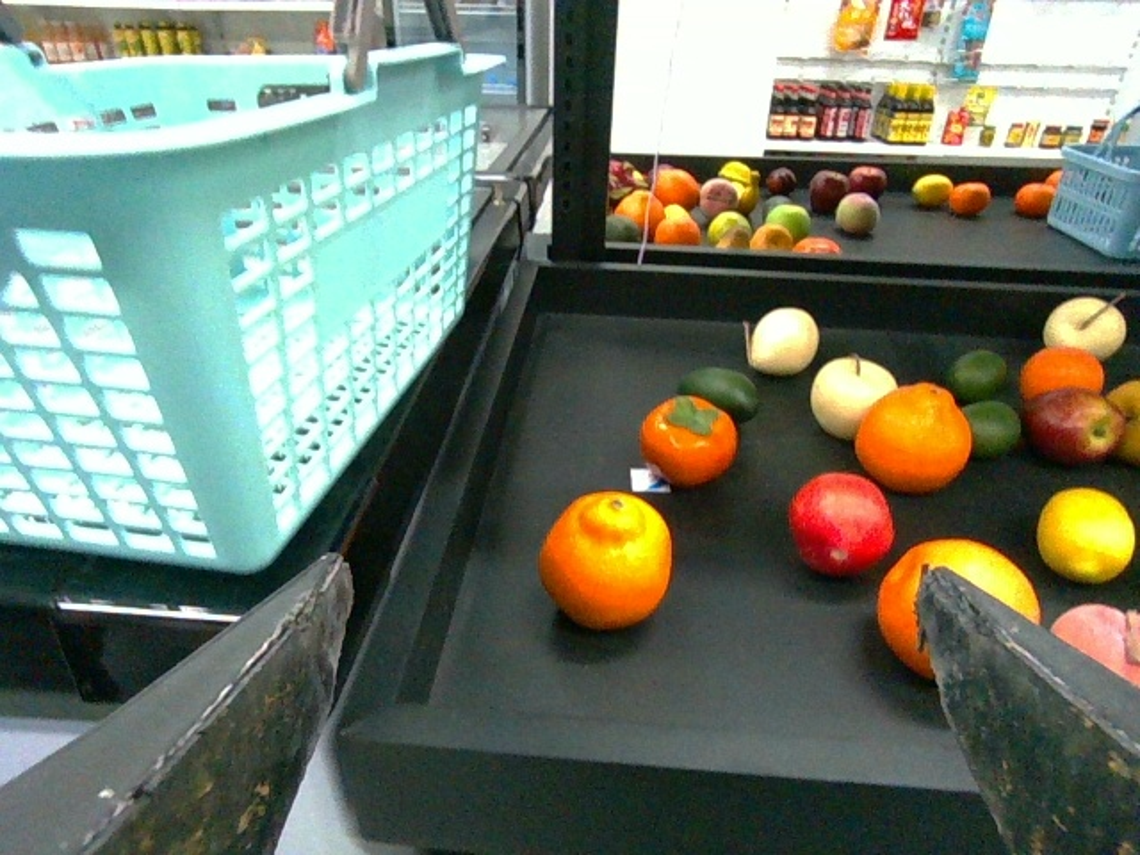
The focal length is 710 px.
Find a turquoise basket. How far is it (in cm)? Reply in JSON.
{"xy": [216, 287], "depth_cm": 23.8}
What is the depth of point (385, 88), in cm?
34.9
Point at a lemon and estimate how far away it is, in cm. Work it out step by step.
Position in the image: (1085, 531)
Edges: (1085, 488), (1085, 583)
Apparent span = 583 - 488 = 95 px
Actual span: about 7.9 cm
Depth = focal length * actual span / apparent span = 710 * 7.9 / 95 = 59.0 cm
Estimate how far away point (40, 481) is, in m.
0.282
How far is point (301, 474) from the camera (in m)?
0.326
